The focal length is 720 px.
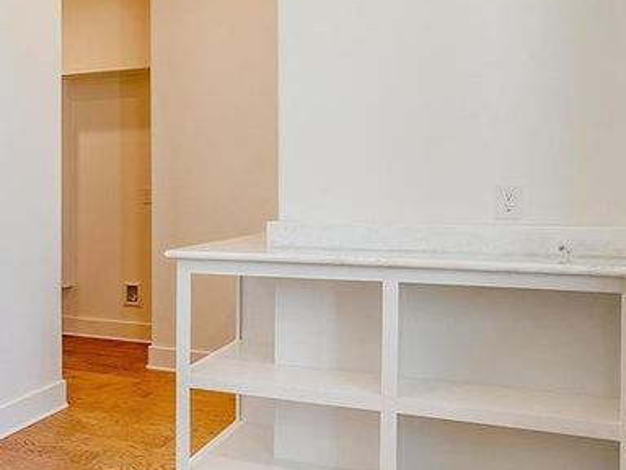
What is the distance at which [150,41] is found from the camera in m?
4.35

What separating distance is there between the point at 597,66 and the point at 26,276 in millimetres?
2303

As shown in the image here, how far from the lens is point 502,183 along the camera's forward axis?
2531 mm

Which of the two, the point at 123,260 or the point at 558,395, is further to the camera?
the point at 123,260

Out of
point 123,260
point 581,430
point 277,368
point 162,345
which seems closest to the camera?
point 581,430

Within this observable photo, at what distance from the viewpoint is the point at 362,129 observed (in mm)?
2630

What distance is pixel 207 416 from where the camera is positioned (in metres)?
3.35

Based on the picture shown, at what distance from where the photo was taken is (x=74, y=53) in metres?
4.75

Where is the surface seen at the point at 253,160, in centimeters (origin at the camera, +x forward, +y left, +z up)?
(409, 35, 42)

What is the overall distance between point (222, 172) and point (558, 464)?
230 centimetres

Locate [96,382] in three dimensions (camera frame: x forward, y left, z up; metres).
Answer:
(3.82, 1.18, -0.81)

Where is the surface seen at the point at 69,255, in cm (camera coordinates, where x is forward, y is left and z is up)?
(510, 180, -16)

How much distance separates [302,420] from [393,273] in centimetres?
74

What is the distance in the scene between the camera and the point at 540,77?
2493 mm

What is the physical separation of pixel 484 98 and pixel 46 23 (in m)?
1.93

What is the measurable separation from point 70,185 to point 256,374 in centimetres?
309

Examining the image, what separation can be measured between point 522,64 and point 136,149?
310 cm

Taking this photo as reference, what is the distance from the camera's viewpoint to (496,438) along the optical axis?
8.46 feet

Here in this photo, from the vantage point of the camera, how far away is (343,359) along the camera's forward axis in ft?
8.83

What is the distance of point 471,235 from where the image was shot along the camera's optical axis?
2.53m

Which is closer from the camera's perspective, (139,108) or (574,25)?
(574,25)

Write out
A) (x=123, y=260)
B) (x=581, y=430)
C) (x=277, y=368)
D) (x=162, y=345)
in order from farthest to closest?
(x=123, y=260), (x=162, y=345), (x=277, y=368), (x=581, y=430)
